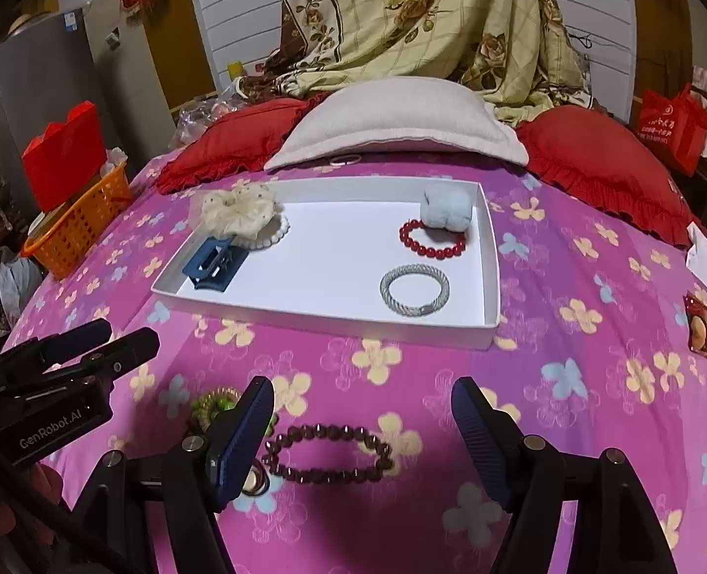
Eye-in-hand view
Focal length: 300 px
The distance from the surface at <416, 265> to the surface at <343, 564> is 0.244 m.
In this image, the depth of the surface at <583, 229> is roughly 0.290 m.
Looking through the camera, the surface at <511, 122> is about 0.672 m away.
